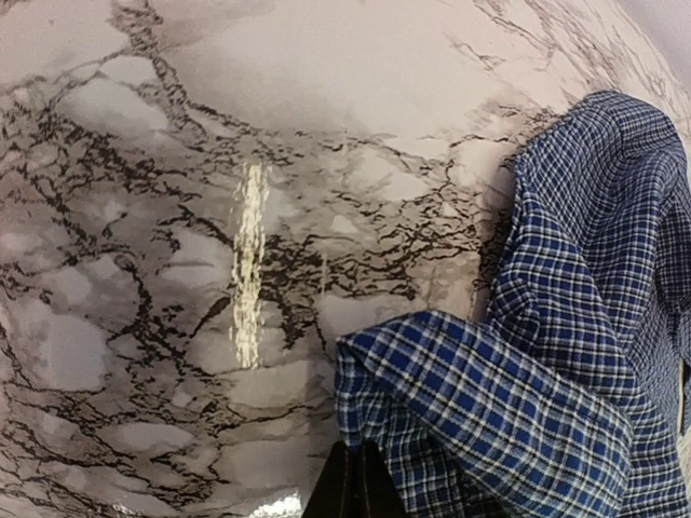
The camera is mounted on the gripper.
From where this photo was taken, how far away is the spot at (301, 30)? 0.105 meters
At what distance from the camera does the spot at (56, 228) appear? 0.074 meters
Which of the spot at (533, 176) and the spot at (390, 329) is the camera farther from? the spot at (533, 176)
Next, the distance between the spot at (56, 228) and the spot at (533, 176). 0.167 meters
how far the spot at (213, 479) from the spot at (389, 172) 0.110 meters
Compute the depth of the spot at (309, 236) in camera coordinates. 0.104 meters
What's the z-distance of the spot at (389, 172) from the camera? 0.116 meters
